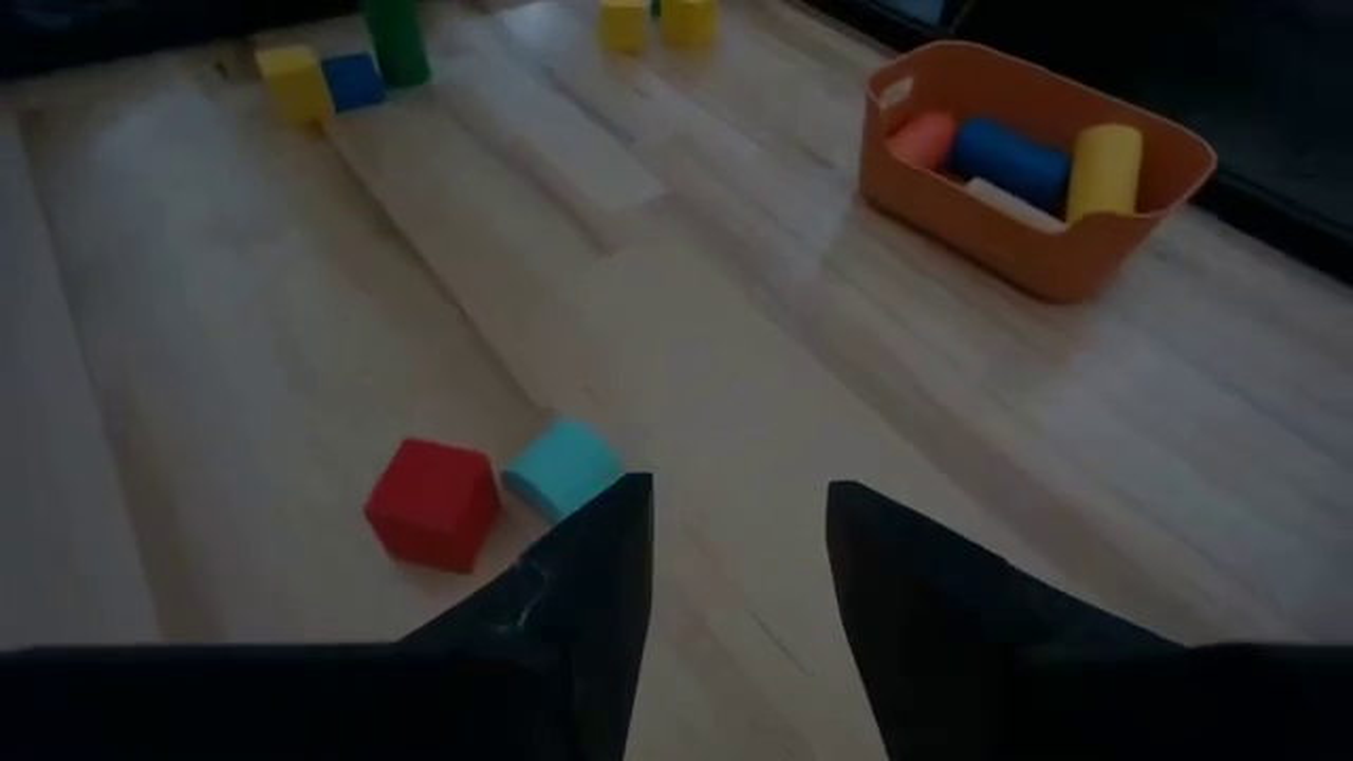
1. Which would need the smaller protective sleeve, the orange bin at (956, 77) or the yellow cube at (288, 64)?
The yellow cube.
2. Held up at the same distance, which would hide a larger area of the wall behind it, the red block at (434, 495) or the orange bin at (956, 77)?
The orange bin.
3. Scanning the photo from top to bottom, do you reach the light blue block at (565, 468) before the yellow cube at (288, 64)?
No.
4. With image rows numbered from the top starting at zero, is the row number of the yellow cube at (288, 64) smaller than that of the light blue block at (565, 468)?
Yes.
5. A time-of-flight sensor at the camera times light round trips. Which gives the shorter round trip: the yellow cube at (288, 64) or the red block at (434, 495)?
The red block.
